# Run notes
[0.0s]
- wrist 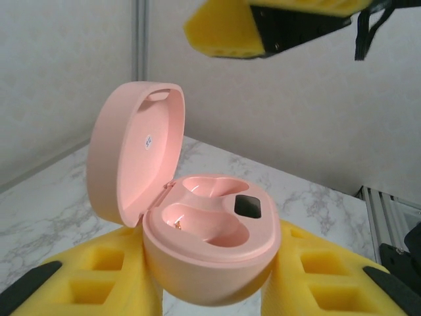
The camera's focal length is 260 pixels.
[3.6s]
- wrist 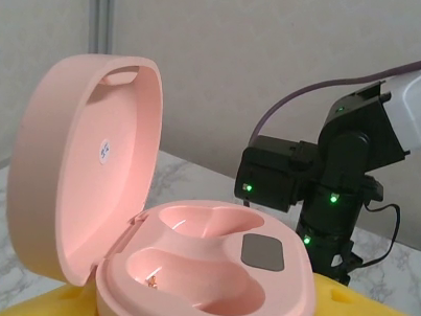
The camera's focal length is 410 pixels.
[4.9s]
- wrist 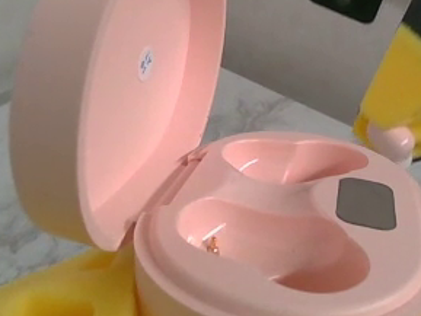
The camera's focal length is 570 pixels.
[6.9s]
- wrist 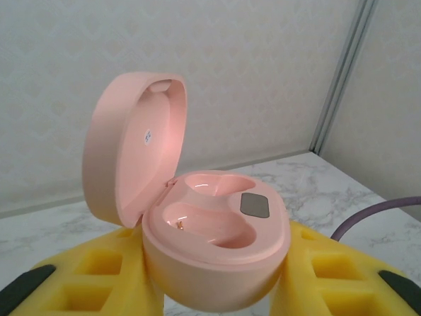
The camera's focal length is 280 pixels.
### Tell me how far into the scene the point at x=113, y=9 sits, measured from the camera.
44.8 centimeters

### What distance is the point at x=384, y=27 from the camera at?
72.8 centimeters

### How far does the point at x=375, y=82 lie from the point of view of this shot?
77.2 centimeters

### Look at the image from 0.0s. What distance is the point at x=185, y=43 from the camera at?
72.6 centimeters

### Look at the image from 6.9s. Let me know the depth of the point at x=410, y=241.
60.1 centimeters

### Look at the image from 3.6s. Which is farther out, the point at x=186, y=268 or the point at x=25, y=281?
The point at x=25, y=281

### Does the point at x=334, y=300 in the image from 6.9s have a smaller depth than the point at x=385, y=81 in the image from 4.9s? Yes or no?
Yes

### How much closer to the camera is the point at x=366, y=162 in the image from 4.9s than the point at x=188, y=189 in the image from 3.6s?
62.1 centimeters

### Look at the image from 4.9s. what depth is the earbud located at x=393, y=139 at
22.5 centimeters

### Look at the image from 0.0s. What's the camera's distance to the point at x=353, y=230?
56.5 centimeters

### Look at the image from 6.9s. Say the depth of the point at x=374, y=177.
82.0 centimeters

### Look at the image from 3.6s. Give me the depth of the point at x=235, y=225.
9.7 centimeters

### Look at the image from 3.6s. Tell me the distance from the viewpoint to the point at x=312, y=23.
68.1 centimeters

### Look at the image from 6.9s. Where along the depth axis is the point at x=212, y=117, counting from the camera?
67.8 centimeters

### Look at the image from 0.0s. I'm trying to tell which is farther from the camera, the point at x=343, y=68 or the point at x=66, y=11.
The point at x=343, y=68

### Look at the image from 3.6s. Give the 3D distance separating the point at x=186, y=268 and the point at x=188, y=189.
64.0 centimeters

